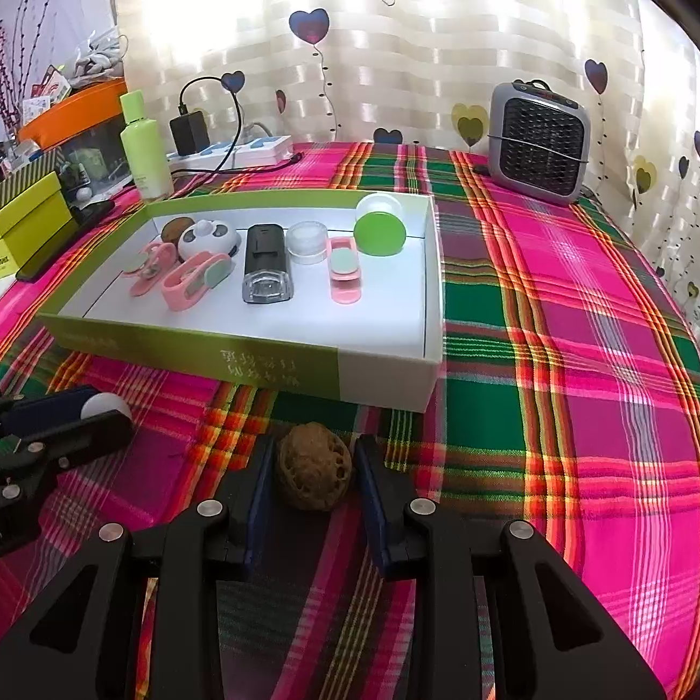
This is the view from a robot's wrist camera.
Input: Does the width of the black lamp exceed 10 millimeters? Reply YES or NO.
Output: YES
Input: Toward which side of the image, left or right, must the grey fan heater move to be horizontally centred?
Output: left
Input: Given that the green bottle won't move, must the green-lidded jar go left or right to reach it?
Output: left
Input: Toward which side of the frame must the grey fan heater be moved to get to the wrinkled brown walnut? Say left or right.
Output: left
Input: Along the camera's axes, how far is it from the panda-patterned case located at 209,240 to the black lamp located at 267,264 in each of left/right, up/down and forward/back?
Output: 47 millimeters to the right, 32 millimeters down, 37 millimeters back
Input: Does sliding the green-lidded jar across to the wrinkled brown walnut bring it closer to the camera or take it farther from the camera?
Output: closer
Input: The green-lidded jar is fixed in place; which horizontal direction should the shallow green-walled box located at 260,366 be shifted to reach it?
Output: right
Input: Image-space vertical direction needed to move the green bottle onto the shallow green-walled box located at 260,366: up or down?
Output: down
